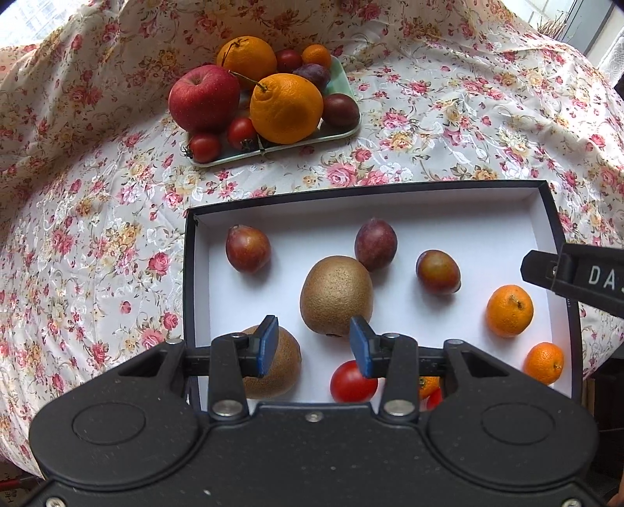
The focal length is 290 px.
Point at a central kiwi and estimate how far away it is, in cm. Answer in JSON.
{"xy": [336, 295], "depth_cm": 19.4}
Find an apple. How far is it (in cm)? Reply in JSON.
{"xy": [203, 98], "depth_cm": 23.4}
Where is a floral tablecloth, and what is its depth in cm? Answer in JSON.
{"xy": [449, 129], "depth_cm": 27.9}
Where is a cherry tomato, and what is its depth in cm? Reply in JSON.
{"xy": [351, 384], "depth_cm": 19.3}
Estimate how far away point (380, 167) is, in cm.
27.1
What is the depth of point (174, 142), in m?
0.299
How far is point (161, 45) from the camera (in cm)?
24.9
